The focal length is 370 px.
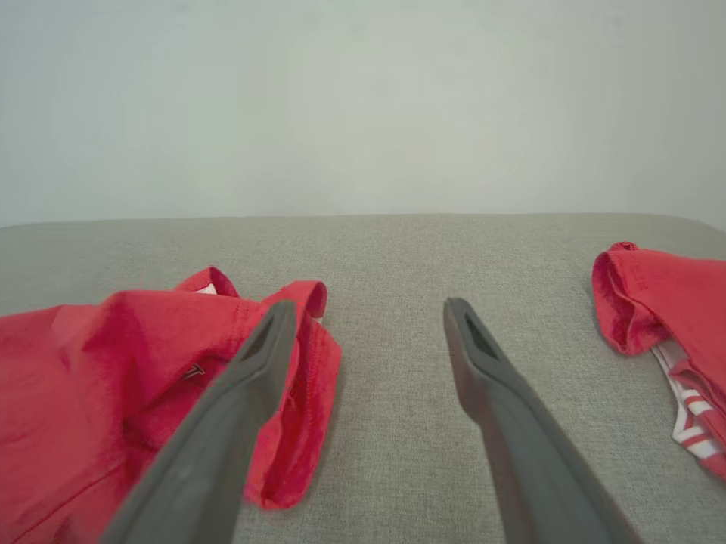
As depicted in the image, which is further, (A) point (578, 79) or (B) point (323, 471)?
(A) point (578, 79)

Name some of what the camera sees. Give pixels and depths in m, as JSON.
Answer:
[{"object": "cloth", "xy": [48, 394], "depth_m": 0.201}]

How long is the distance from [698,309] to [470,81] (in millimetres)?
419

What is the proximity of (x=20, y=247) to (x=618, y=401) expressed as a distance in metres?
0.612

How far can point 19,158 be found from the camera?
67.0cm

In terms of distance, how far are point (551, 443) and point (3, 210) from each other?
997 millimetres

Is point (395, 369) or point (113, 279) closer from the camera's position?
point (395, 369)

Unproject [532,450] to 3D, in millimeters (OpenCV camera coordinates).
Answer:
(31, 33, 64)

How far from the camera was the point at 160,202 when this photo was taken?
67.4 centimetres

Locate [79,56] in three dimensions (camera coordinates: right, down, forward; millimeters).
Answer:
(-419, -320, 574)

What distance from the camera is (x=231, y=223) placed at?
463 mm

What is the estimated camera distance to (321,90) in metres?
0.551

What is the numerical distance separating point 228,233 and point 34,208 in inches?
21.66

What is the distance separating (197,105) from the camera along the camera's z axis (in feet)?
1.923

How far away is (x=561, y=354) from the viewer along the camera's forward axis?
0.231 m

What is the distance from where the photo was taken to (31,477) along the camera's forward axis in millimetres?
163

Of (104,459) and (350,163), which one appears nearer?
(104,459)

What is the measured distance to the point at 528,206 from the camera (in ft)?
1.915
